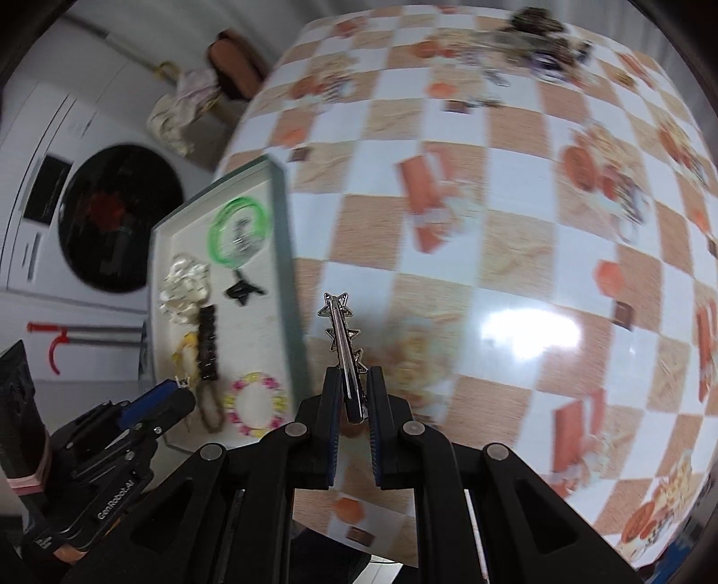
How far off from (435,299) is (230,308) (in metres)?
0.201

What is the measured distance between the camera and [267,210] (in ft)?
0.875

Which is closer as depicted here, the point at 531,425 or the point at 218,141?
the point at 531,425

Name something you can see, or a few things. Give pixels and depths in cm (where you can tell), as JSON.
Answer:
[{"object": "pink-and-yellow bead bracelet", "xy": [255, 406]}, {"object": "tray", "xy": [282, 251], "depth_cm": 24.0}, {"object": "washing machine", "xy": [117, 215]}, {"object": "silver star hair clip", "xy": [342, 332], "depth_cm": 13.2}]

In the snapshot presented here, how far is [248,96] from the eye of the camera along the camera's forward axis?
1.958 feet

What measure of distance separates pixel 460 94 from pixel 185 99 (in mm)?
799

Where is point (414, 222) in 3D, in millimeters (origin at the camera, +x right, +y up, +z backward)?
(52, 70, -218)

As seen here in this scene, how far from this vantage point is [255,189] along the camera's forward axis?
0.916ft

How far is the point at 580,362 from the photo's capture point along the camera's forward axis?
155 millimetres

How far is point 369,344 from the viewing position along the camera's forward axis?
21.9 cm

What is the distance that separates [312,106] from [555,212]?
297 mm

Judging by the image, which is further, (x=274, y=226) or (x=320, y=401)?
(x=274, y=226)

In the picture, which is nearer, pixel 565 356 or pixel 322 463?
pixel 322 463

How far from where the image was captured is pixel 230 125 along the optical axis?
1123mm

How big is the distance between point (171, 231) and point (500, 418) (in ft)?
1.446

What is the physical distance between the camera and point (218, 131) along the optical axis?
3.505 feet

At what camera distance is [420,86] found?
231mm

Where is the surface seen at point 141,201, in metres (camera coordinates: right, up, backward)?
(-0.692, 0.345, -0.661)
